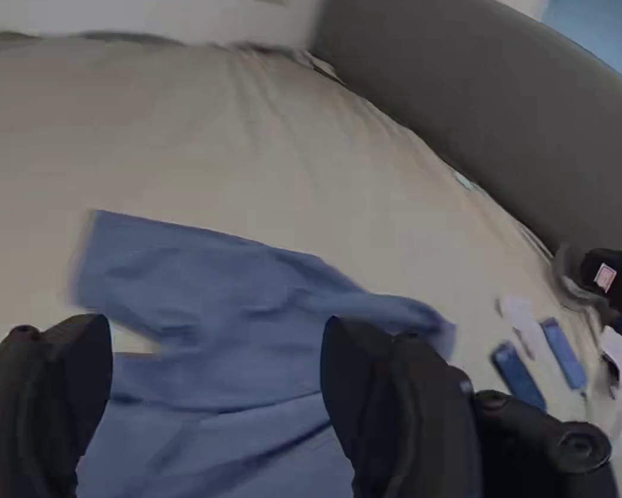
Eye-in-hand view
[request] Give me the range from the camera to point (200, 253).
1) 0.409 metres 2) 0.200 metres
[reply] 1)
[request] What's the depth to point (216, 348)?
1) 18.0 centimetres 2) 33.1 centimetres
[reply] 2)
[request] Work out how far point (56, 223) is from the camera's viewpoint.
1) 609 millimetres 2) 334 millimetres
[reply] 2)
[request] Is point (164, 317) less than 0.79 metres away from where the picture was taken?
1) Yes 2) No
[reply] 1)
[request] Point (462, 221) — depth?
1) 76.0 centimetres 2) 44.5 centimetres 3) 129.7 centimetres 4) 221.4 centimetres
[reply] 1)
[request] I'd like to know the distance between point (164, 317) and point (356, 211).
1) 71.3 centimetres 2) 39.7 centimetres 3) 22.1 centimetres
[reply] 2)
